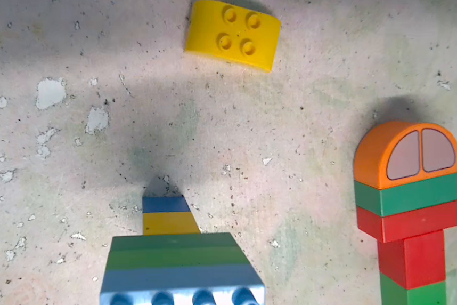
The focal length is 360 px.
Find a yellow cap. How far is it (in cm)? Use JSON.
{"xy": [232, 35], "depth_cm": 23.5}
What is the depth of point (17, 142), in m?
0.25
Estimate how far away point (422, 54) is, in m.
0.27
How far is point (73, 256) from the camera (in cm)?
26.6
